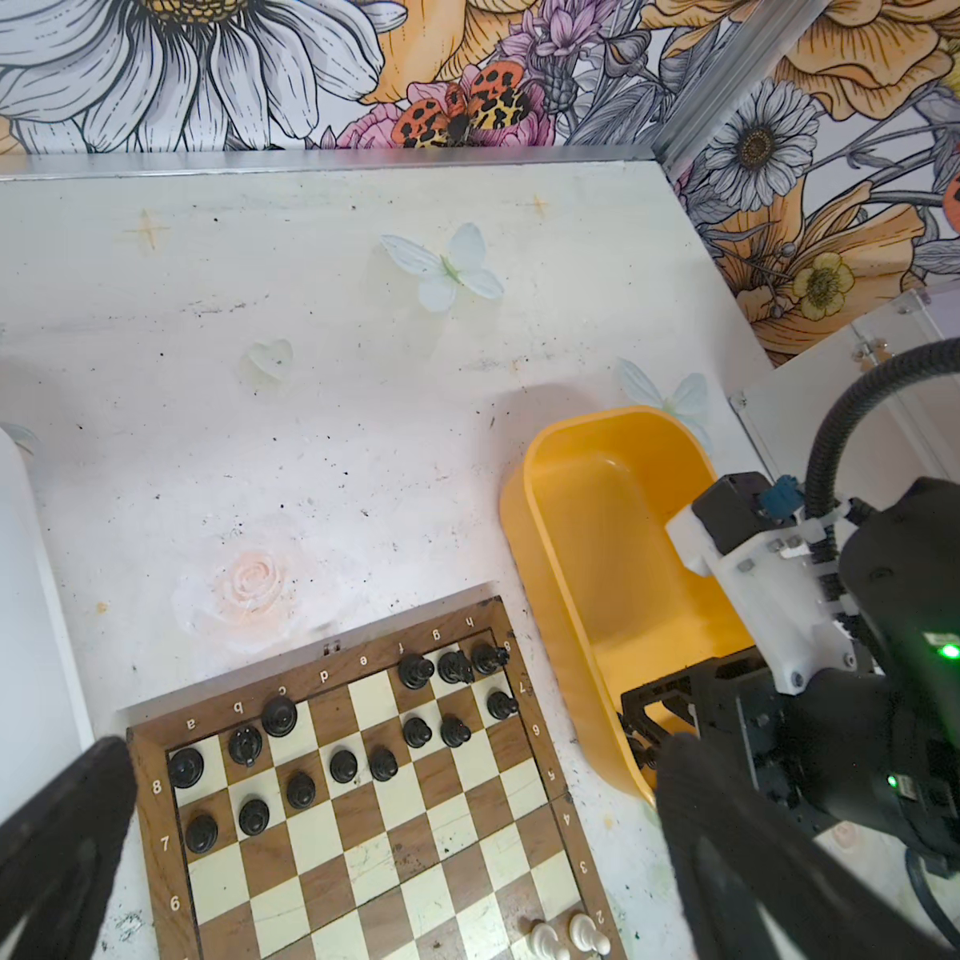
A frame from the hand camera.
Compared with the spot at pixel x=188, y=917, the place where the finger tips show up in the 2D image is higher.
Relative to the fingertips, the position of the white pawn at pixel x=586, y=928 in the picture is lower.
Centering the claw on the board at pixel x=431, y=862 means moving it 0.020 m right and 0.239 m down.
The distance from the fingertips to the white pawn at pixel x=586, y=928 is 0.315 m.
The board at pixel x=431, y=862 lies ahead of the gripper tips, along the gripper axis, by 0.117 m.
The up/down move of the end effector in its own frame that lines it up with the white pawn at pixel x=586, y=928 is 0.277 m down.
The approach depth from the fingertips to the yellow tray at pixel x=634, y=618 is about 0.256 m.
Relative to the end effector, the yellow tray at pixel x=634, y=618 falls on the right.
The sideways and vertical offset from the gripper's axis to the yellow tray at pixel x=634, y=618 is 0.185 m right and 0.198 m down.
